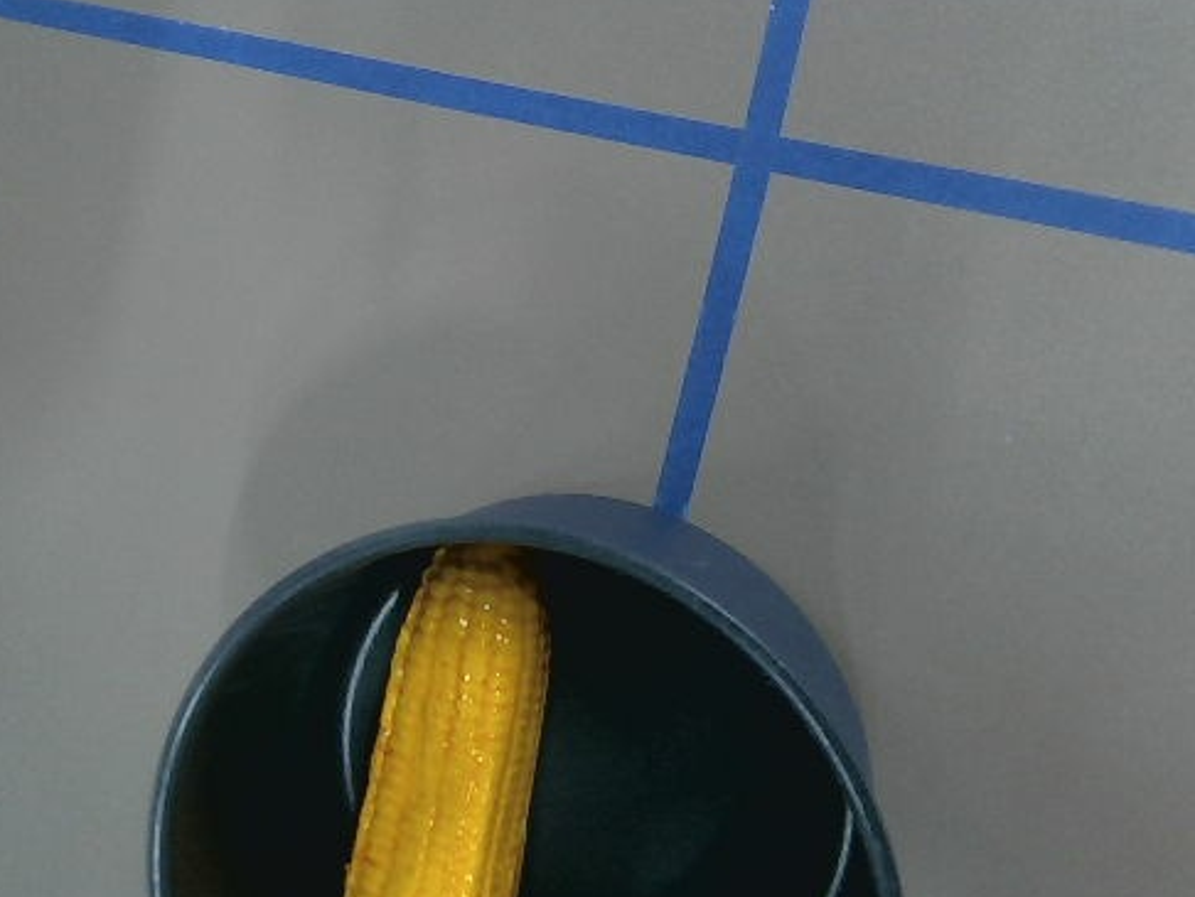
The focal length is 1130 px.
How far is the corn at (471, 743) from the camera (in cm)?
29.7
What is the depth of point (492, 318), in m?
0.338
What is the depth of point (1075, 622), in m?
0.296
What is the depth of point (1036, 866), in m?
0.300
